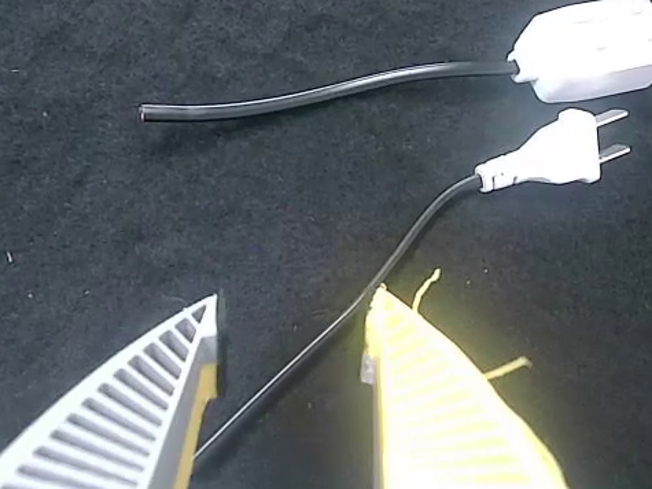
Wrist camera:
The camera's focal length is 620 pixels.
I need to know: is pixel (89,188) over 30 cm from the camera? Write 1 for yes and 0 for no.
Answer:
0
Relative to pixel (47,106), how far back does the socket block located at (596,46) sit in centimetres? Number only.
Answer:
3.1
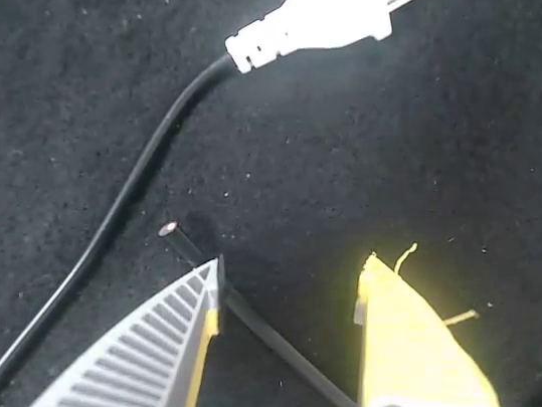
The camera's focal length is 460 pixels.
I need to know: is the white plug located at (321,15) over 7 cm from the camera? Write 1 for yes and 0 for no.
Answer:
1
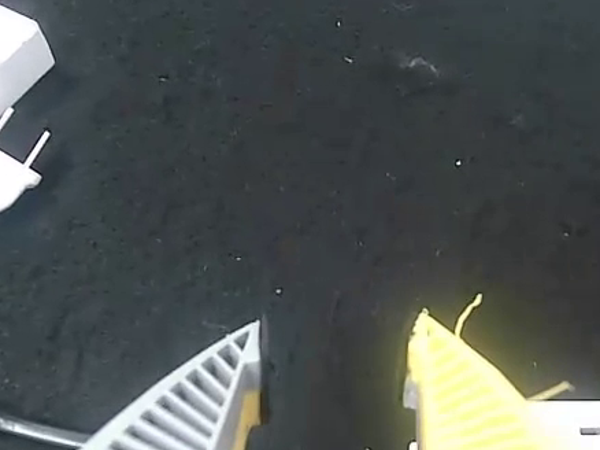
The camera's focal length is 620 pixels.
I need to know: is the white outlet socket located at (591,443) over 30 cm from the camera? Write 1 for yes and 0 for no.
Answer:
0
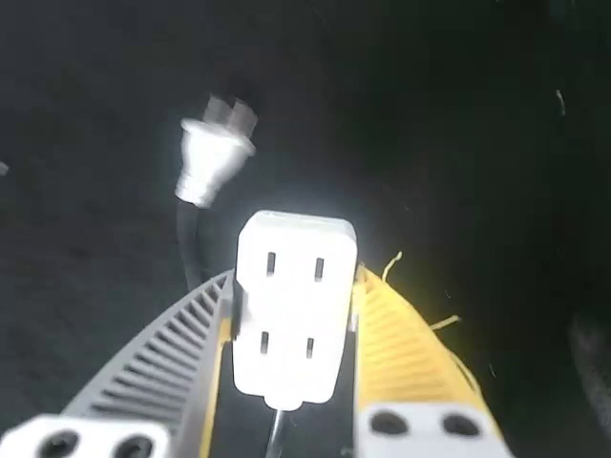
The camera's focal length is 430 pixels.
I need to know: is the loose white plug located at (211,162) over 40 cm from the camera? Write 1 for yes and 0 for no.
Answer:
0
